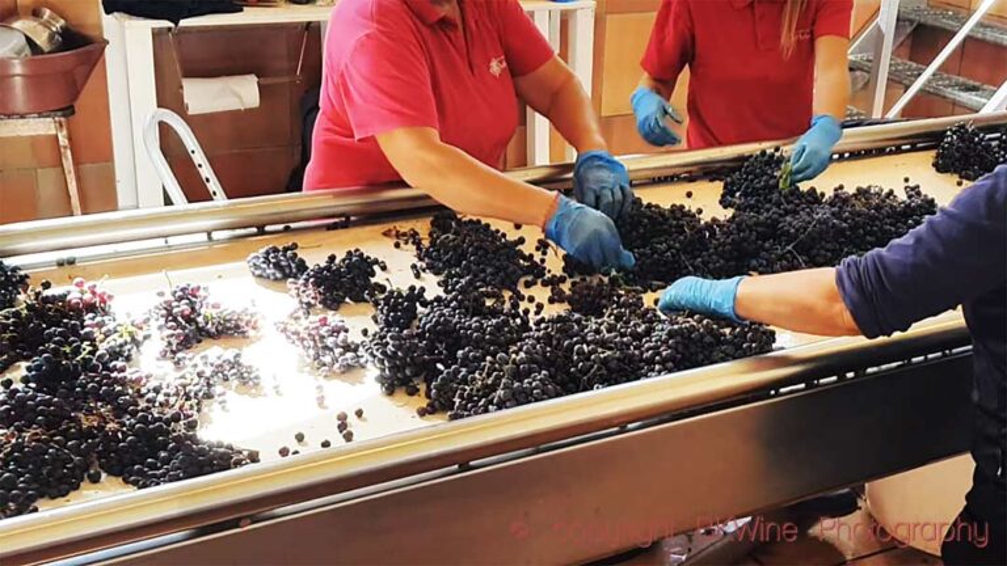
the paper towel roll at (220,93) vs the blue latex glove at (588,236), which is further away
paper towel roll
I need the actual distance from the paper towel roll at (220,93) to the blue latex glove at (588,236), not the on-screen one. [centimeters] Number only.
196.7
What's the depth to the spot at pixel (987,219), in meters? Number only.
2.251
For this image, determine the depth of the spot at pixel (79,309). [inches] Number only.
102.7
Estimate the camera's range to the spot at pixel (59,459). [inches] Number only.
90.7
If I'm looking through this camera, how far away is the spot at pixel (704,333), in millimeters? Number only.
2496
